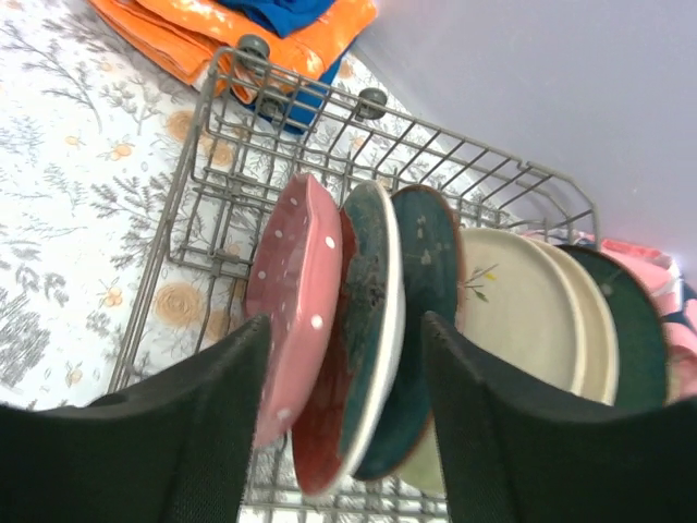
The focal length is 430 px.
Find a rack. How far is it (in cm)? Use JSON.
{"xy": [237, 160], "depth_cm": 43.9}
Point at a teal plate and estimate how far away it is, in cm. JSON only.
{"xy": [429, 233], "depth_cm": 28.6}
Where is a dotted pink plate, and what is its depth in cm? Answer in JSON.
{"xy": [296, 269], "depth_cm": 23.1}
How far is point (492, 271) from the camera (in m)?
0.34
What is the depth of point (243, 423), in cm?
10.9
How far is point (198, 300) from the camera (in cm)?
38.3
